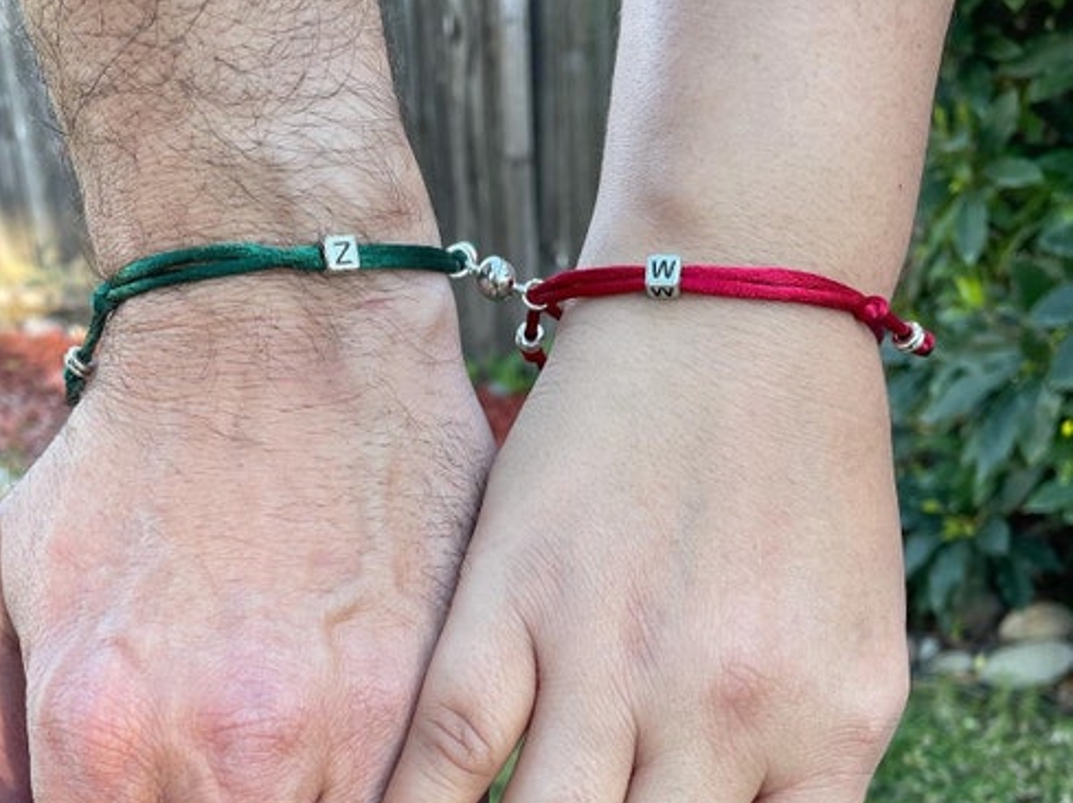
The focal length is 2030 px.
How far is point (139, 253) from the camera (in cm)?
39.4
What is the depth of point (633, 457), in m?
0.367
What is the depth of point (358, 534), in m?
0.384
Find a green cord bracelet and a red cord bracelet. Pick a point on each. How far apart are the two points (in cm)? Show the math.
Green cord bracelet: at (238, 266), depth ~ 38.4 cm
Red cord bracelet: at (712, 281), depth ~ 37.5 cm
Gap in the image plane ~ 8.8 cm
Depth gap = 38.4 - 37.5 = 0.9 cm
Distance = sqrt(gap in the image plane**2 + depth gap**2) = sqrt(8.8**2 + 0.9**2) = 8.8 cm
